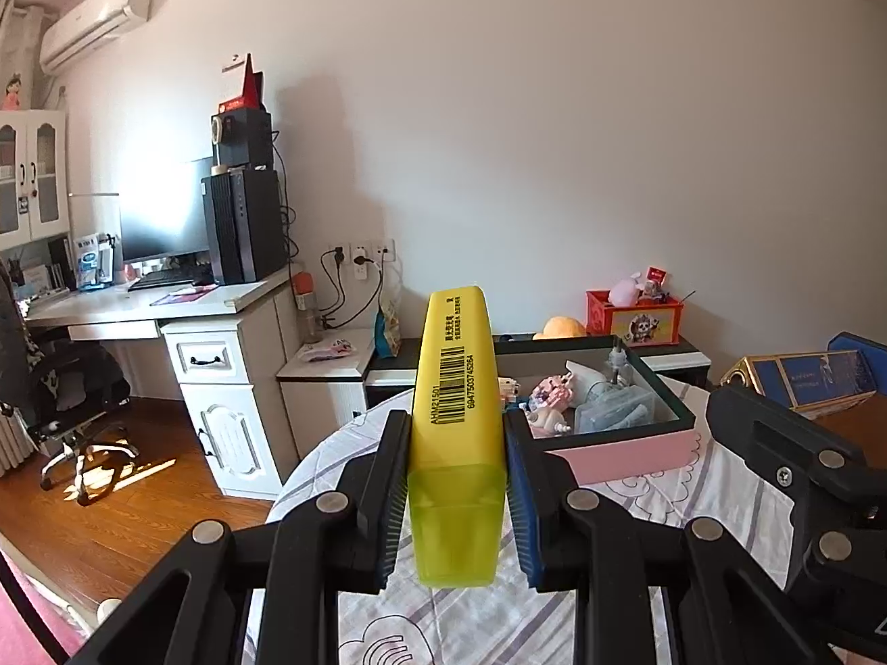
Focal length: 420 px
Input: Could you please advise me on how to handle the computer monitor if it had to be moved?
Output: Unplug its cables first, then hold it by the frame or stand with both hands and avoid pressing on the screen.
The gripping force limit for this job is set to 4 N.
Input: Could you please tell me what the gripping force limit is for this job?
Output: The gripping force limit for this job is 4 N.
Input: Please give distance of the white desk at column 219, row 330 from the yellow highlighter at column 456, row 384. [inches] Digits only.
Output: 45.3
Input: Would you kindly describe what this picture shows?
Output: The picture shows a room seen from a gripper's camera, with a cloth-covered table holding an open box of small items in front, and a white desk with a computer, an office chair and a wooden floor behind.
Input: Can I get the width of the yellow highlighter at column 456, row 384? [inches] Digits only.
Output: 1.0
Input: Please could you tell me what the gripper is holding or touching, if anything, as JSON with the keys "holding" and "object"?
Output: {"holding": true, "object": "yellow highlighter"}
